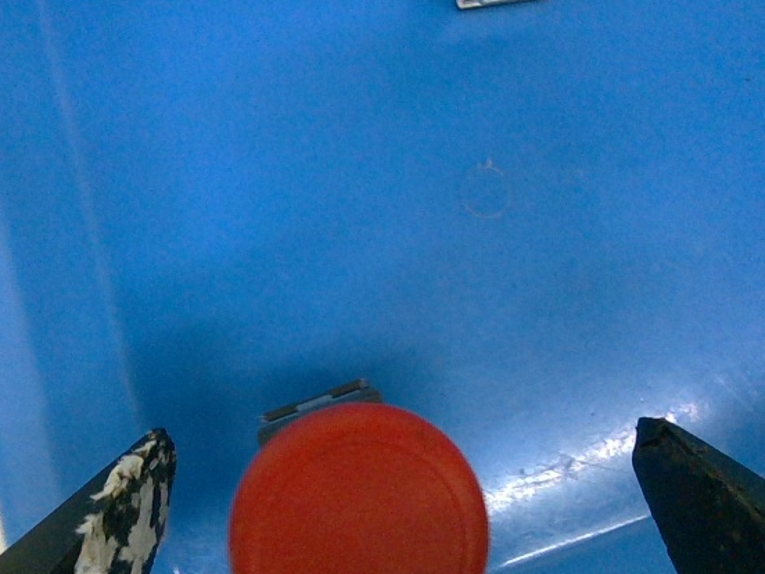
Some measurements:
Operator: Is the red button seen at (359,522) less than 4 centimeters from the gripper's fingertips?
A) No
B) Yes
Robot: B)
